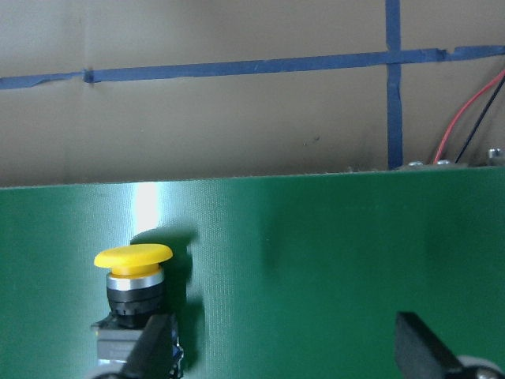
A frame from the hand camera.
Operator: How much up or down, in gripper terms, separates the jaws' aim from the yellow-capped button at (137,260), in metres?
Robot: 0.015 m up
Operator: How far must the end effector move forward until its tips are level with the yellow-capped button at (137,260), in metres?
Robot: 0.040 m
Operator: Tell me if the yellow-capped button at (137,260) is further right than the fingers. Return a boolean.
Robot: false
